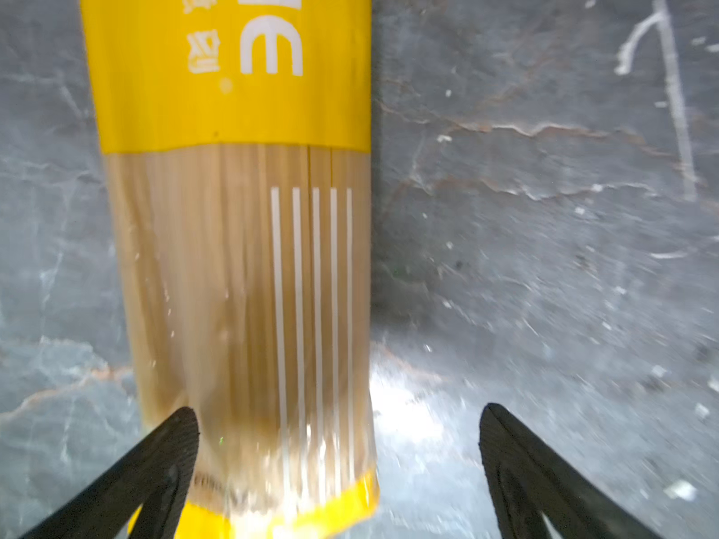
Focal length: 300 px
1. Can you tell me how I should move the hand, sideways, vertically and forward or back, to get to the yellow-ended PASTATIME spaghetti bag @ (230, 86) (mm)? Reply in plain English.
Travel 27 millimetres left, 90 millimetres up and 23 millimetres forward.
